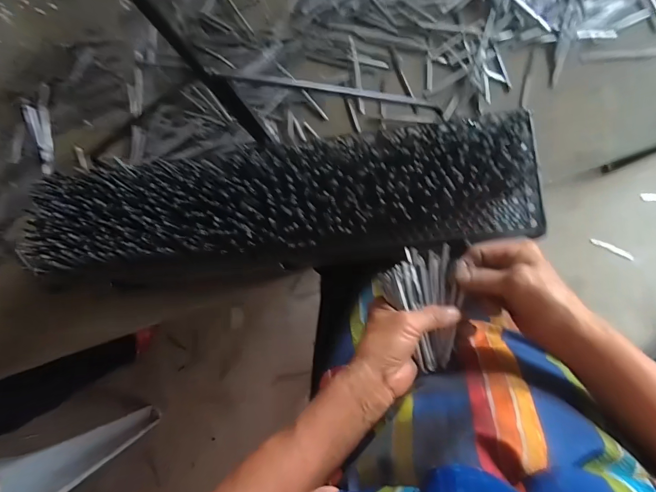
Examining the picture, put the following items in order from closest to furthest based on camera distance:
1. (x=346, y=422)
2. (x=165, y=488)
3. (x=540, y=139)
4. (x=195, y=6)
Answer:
1. (x=346, y=422)
2. (x=540, y=139)
3. (x=195, y=6)
4. (x=165, y=488)

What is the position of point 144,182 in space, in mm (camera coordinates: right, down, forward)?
(-210, -72, 448)

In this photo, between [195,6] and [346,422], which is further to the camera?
[195,6]

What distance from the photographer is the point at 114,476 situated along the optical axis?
3.119 feet

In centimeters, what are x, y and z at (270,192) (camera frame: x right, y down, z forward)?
(-6.2, -5.8, 41.7)

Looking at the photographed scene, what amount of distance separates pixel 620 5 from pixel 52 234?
775mm

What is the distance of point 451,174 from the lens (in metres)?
0.390

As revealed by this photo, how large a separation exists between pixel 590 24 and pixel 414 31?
233 mm

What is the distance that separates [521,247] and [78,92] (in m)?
0.658

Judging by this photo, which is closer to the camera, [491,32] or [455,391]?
[455,391]

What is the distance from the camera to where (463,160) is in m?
0.390

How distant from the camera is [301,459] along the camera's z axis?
325mm

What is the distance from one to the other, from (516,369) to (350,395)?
0.163 meters

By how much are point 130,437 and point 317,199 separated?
0.874 m

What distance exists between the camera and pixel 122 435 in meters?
0.895

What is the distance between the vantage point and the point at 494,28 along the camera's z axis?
51.6cm

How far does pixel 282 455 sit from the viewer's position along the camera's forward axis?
333mm

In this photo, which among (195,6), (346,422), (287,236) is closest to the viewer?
(346,422)

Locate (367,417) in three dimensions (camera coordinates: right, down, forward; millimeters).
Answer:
(36, 155, 333)

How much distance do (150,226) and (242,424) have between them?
0.718 m

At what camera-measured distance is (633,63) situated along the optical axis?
486 millimetres

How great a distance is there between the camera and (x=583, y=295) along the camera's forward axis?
3.085ft

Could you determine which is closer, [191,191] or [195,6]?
[191,191]
